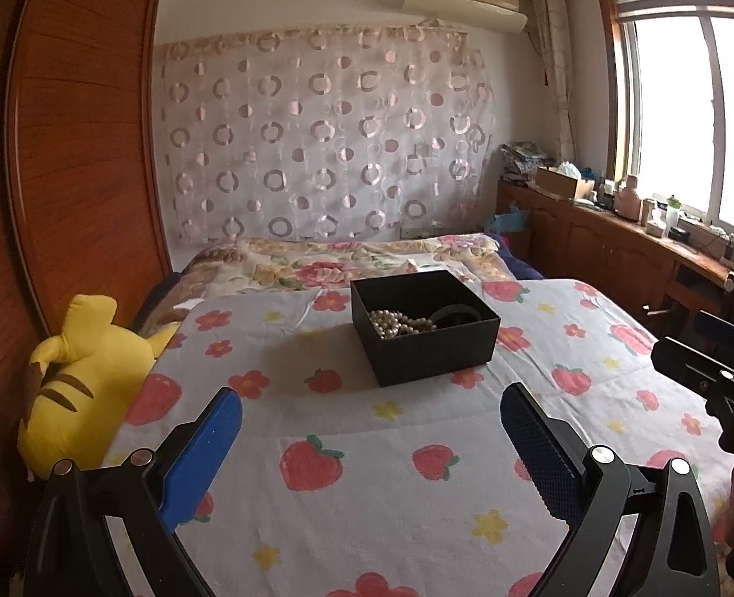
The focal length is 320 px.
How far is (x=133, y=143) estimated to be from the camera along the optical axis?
0.832 meters

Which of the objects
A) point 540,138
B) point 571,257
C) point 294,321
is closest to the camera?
point 294,321

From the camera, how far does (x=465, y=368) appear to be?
32.2cm

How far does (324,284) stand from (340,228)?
1134 millimetres

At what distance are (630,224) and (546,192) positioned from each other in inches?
24.64

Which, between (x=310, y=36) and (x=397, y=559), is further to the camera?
(x=310, y=36)

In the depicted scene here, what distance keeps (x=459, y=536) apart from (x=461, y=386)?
157 millimetres

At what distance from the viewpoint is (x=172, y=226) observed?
1.942 meters

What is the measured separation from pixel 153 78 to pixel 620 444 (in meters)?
2.631

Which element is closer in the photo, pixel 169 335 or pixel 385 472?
pixel 385 472

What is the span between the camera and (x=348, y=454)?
0.769 feet

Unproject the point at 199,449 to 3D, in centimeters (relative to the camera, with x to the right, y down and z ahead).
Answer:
(-4.8, 4.3, 7.6)

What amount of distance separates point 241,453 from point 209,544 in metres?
0.086

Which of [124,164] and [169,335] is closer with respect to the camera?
[169,335]

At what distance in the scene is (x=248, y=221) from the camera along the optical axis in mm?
2043

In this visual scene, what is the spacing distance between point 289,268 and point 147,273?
1.888 feet

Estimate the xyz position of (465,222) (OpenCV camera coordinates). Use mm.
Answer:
(727, -562, 2265)

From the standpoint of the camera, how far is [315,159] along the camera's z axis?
6.347 ft

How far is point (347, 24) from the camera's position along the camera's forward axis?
1.527 meters

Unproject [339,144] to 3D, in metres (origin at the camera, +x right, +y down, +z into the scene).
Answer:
(-0.179, -0.994, 1.914)

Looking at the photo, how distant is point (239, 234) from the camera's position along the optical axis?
2.073m

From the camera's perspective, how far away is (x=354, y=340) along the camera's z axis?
374mm

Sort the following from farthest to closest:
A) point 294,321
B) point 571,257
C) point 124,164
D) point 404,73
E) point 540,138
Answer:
point 540,138
point 404,73
point 571,257
point 124,164
point 294,321
